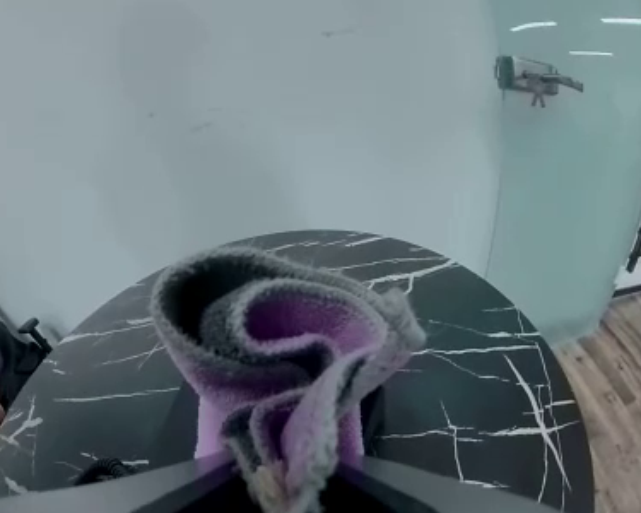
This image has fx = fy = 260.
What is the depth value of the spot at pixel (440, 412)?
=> 17.8 cm
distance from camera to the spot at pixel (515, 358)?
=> 21.3 cm
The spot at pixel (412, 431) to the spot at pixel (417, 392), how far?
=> 3.9 cm
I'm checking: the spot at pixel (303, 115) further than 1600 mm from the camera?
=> No
